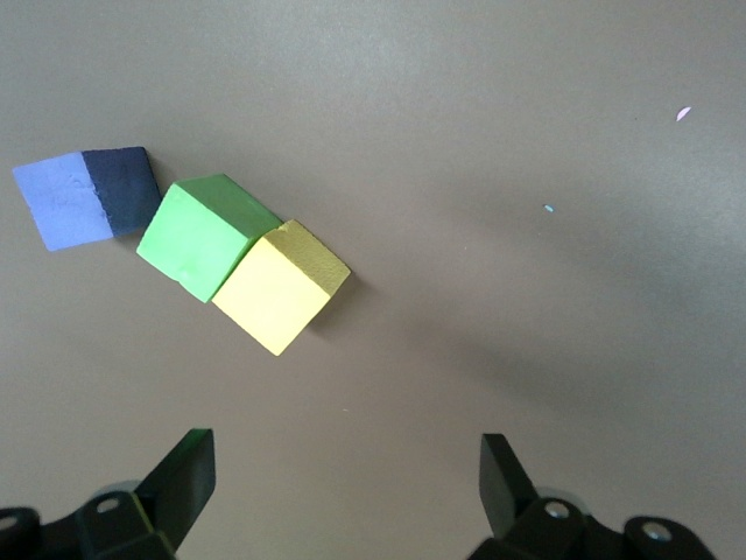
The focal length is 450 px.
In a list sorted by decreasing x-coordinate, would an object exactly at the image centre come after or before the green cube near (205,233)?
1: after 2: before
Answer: 2: before
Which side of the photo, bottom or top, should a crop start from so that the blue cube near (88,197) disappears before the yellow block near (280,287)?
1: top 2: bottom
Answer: 1: top
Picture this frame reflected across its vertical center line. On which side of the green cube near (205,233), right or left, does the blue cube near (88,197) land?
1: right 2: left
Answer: 1: right
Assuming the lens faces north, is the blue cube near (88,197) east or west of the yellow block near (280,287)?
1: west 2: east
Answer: 1: west
